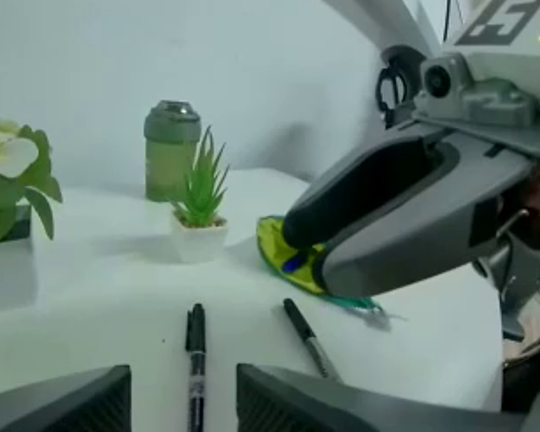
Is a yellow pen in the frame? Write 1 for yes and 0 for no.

0

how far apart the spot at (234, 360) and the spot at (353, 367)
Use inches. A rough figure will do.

4

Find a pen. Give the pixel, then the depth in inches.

(193, 399), 5 inches

